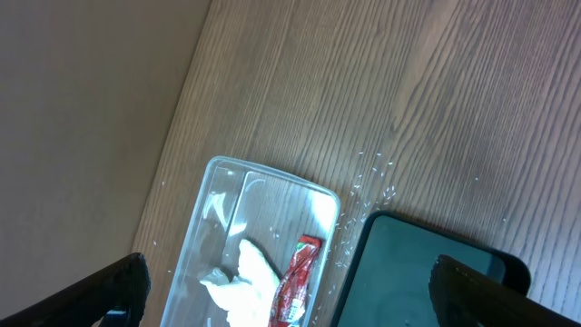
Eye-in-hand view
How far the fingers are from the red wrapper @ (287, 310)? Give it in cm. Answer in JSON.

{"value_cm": 35.5}

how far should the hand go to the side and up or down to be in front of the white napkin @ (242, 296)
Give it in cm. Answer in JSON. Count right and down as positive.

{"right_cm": -6.6, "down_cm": 27.9}

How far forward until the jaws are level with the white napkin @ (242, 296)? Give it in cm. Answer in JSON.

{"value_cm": 23.0}

